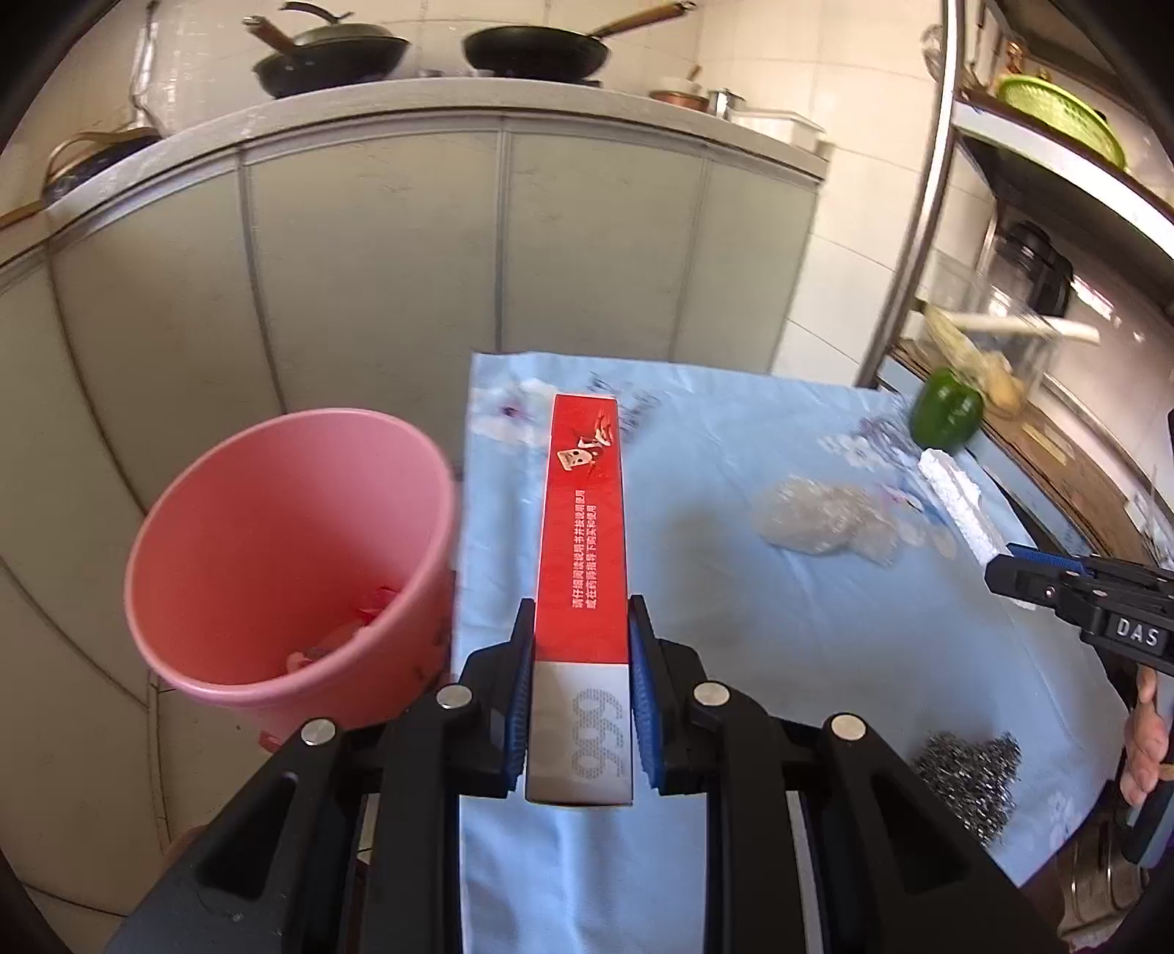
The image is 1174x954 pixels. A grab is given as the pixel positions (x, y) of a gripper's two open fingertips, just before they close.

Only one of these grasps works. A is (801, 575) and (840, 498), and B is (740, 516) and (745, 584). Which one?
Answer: A

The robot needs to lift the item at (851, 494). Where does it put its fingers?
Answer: [[762, 481], [779, 569]]

